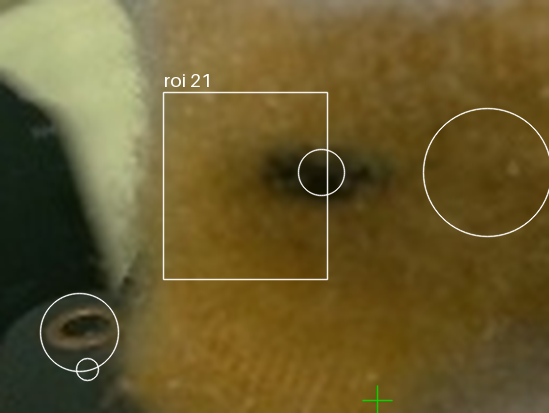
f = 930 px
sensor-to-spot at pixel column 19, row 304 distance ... 23 centimeters
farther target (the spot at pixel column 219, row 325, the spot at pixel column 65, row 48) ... the spot at pixel column 65, row 48
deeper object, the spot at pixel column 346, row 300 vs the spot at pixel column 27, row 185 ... the spot at pixel column 27, row 185
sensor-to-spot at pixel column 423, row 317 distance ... 6 centimeters
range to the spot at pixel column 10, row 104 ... 25 centimeters
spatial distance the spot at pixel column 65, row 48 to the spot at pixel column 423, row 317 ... 23 centimeters
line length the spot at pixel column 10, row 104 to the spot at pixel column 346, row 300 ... 21 centimeters
